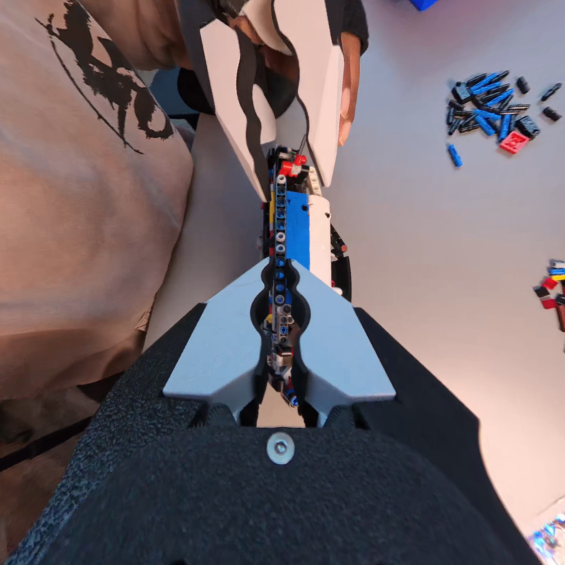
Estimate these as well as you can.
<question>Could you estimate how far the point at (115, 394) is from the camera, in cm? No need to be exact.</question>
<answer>6 centimeters</answer>
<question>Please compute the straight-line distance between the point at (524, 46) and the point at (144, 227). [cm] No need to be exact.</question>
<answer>44 centimeters</answer>
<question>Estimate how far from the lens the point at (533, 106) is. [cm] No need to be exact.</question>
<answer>23 centimeters</answer>
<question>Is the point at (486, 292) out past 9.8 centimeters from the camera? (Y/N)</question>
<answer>Y</answer>
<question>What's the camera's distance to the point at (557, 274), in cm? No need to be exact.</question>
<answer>21 centimeters</answer>
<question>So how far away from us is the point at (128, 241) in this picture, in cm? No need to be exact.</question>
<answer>28 centimeters</answer>
